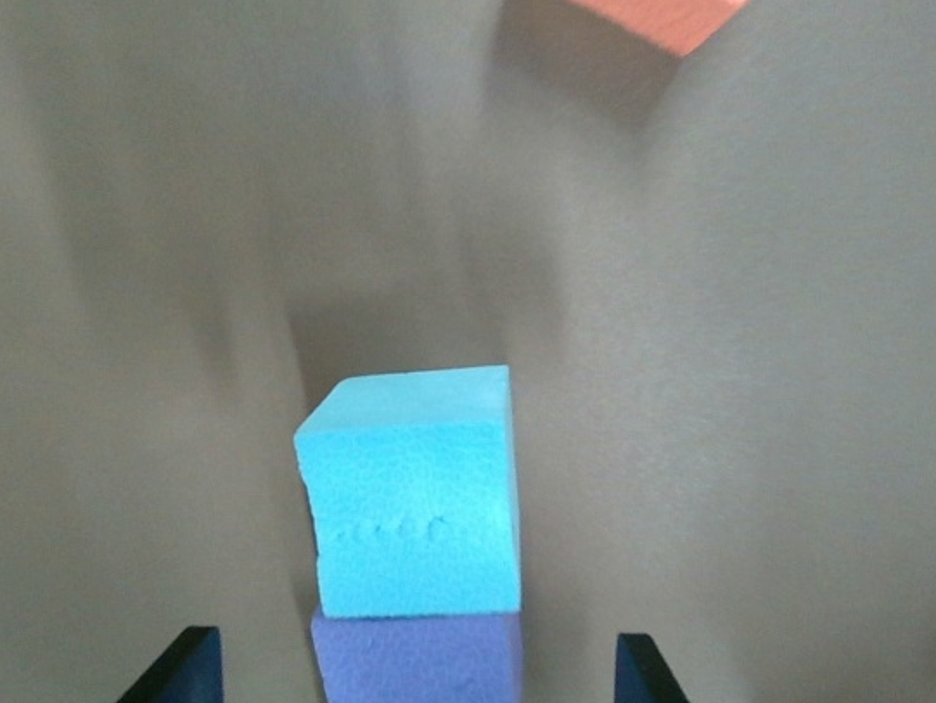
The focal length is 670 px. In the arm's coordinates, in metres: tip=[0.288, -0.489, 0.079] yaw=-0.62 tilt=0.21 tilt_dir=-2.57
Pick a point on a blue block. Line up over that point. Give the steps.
Blue block: pixel (405, 454)
Where the gripper would land: (430, 619)
Offset right in the image ≈ -0.005 m
Offset up in the image ≈ 0.048 m
Image right, in the arm's axes = (cos(yaw), sin(yaw)) = (cos(-0.62), sin(-0.62)) = (0.814, -0.581)
Image up, in the arm's axes = (-sin(yaw), cos(yaw)) = (0.581, 0.814)
Move = offset right · image right + offset up · image up = -0.005 · (0.814, -0.581) + 0.048 · (0.581, 0.814) = (0.024, 0.042) m
New position = tip + move = (0.288, -0.489) + (0.024, 0.042) = (0.312, -0.447) m
Length of the move = √(0.024² + 0.042²) = 0.048 m
Lined up already (within 0.02 m)? 0.048 ≥ 0.02, so no
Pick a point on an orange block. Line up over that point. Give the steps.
Orange block: pixel (677, 21)
Where the gripper would land: (430, 619)
Offset right in the image ≈ 0.066 m
Offset up in the image ≈ 0.154 m
Image right, in the arm's axes = (cos(yaw), sin(yaw)) = (cos(-0.62), sin(-0.62)) = (0.814, -0.581)
Image up, in the arm's axes = (-sin(yaw), cos(yaw)) = (0.581, 0.814)
Move = offset right · image right + offset up · image up = 0.066 · (0.814, -0.581) + 0.154 · (0.581, 0.814) = (0.143, 0.087) m
New position = tip + move = (0.288, -0.489) + (0.143, 0.087) = (0.431, -0.402) m
Length of the move = √(0.143² + 0.087²) = 0.167 m
Lined up already (within 0.02 m)? 0.167 ≥ 0.02, so no
